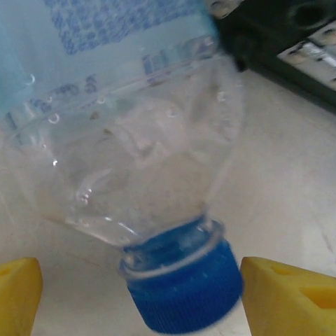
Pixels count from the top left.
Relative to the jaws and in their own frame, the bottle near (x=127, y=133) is 0.3 centimeters to the left, 5.5 centimeters up and 1.8 centimeters back.
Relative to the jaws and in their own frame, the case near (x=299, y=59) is 5.6 centimeters to the right, 6.5 centimeters up and 3.4 centimeters forward.
